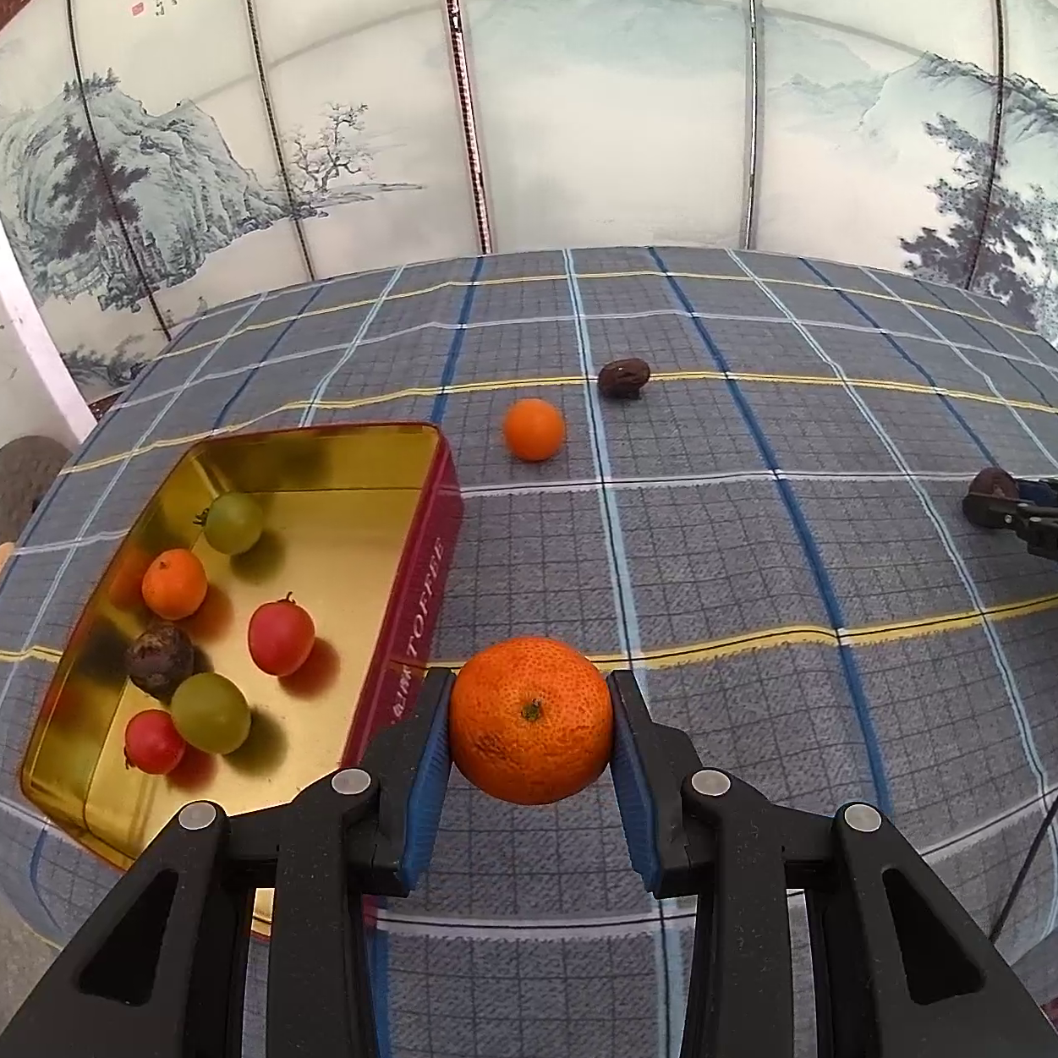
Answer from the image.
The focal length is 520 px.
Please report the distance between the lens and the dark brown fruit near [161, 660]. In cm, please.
I'd estimate 20.4 centimetres.
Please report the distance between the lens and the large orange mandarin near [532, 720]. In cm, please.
I'd estimate 9.0 centimetres.
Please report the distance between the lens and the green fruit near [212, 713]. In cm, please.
I'd estimate 17.9 centimetres.
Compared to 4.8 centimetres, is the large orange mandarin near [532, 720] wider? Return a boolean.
False
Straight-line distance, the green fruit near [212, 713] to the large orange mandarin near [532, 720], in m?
It's about 0.162 metres.
